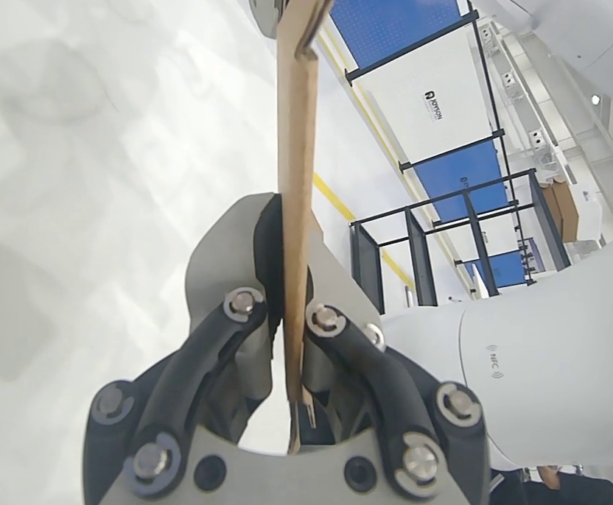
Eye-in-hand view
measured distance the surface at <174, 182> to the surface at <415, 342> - 38.1 cm
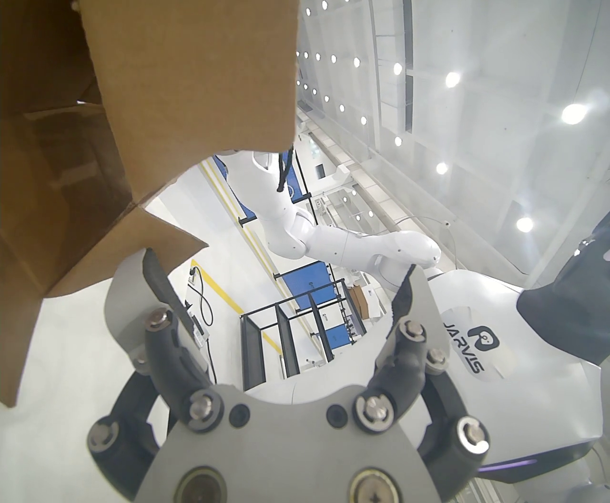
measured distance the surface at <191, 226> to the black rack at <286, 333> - 127.9 cm
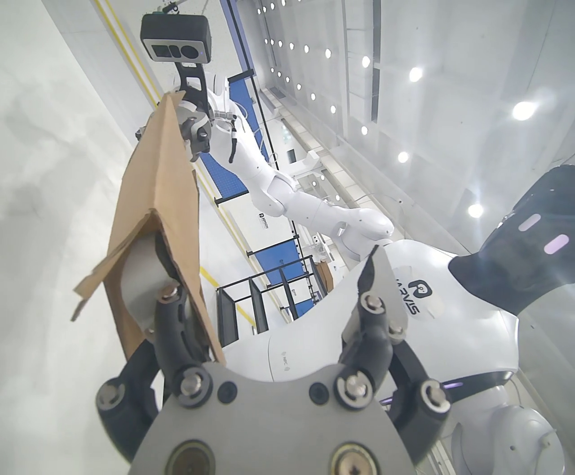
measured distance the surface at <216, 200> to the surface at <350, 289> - 327.1 cm
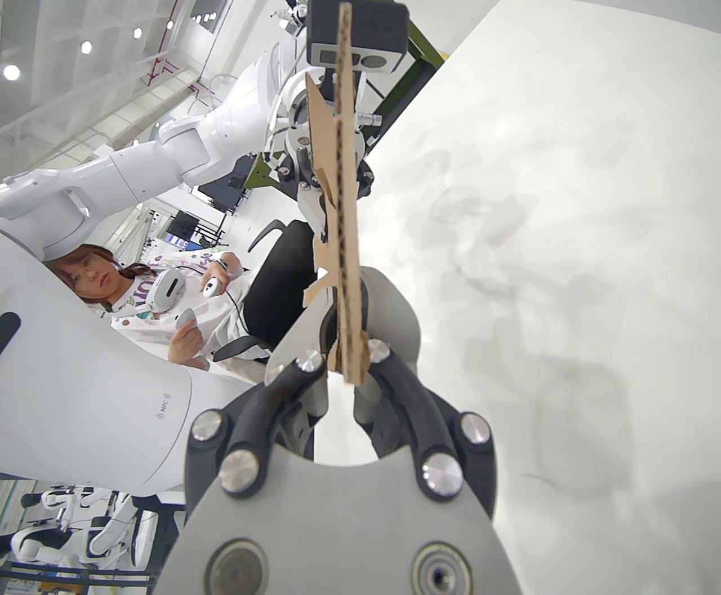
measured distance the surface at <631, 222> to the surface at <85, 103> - 721.1 cm
